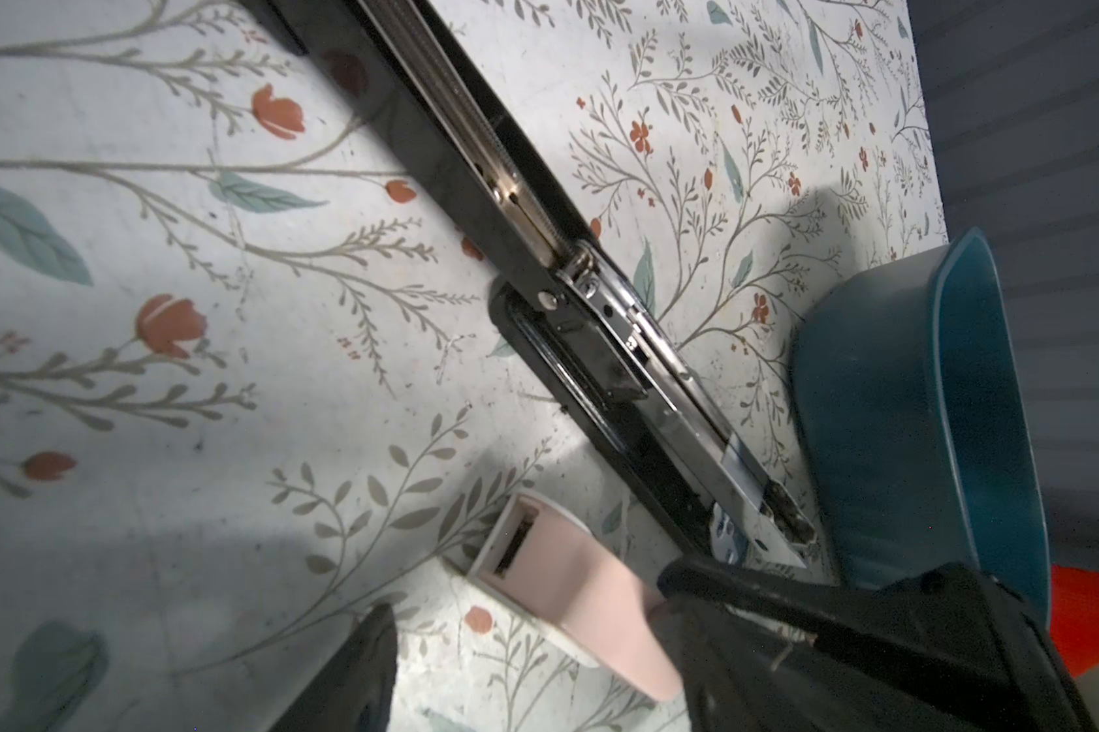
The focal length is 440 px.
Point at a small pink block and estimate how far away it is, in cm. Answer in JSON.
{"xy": [578, 605], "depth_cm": 10.6}
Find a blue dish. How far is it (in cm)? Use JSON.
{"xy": [874, 425], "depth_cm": 20.5}
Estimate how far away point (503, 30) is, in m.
0.148
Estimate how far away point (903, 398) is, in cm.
19.1
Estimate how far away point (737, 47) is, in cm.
23.8
